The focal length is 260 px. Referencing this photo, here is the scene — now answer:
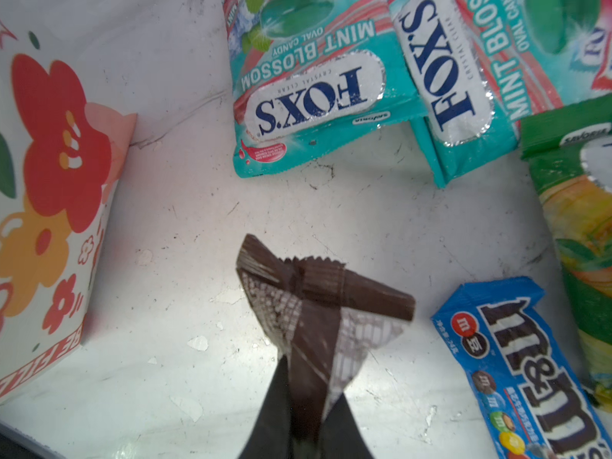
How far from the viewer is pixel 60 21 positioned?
26.7 centimetres

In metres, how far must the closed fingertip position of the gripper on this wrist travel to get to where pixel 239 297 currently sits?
0.116

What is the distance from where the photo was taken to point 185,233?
21.5 cm

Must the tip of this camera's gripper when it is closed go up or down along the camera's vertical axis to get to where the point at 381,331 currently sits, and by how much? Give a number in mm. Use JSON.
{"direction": "up", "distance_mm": 20}

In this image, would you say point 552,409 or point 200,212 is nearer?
point 552,409

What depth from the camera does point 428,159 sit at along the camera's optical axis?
158 millimetres

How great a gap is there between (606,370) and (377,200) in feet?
0.469

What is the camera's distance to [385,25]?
15.5 centimetres

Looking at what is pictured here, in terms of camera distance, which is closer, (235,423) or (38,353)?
(38,353)

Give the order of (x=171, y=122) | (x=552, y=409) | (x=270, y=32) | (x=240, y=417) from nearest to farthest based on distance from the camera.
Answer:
(x=552, y=409)
(x=270, y=32)
(x=240, y=417)
(x=171, y=122)

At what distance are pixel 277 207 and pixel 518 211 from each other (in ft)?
0.523

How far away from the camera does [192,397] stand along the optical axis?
204mm

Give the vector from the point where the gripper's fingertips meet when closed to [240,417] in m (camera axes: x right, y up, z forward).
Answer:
(-0.047, -0.083, 0.099)

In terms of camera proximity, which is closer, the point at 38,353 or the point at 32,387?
the point at 38,353

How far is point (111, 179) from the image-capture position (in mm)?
190

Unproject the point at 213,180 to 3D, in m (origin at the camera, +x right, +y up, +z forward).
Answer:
(-0.078, 0.038, 0.213)

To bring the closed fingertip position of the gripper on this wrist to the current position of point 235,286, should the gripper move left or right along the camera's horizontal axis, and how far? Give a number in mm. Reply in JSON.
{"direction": "left", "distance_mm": 53}

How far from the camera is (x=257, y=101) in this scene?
7.02 inches

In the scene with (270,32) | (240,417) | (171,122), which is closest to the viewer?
(270,32)

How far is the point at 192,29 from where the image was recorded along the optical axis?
0.227m

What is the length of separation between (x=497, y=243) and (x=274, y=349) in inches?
6.49

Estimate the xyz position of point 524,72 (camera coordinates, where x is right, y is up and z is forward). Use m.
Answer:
(0.117, 0.079, 0.137)

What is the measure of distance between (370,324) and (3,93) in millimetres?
158

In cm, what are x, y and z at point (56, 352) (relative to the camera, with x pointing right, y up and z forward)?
(-16.8, -7.7, 17.2)

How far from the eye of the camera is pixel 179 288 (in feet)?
0.699

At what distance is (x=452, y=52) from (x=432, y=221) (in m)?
0.095

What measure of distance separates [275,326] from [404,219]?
0.130 meters
